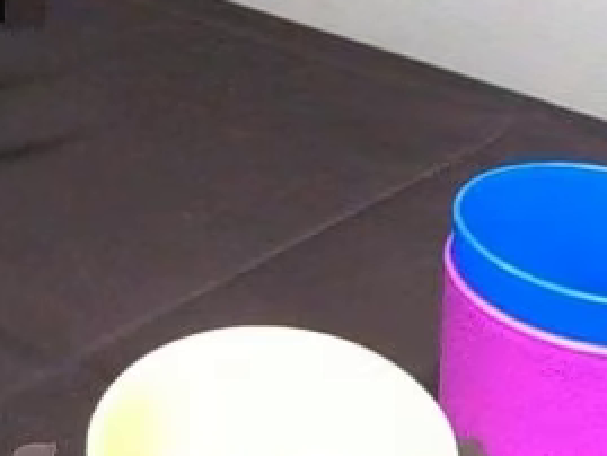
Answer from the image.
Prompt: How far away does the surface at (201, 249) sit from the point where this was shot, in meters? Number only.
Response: 0.363

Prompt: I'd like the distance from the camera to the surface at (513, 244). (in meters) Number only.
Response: 0.235

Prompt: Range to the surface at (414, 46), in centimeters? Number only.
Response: 91.7

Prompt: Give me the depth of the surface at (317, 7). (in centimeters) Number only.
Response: 99.2

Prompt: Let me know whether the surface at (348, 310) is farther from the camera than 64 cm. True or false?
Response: false

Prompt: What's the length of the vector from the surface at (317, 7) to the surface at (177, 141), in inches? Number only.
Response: 22.8

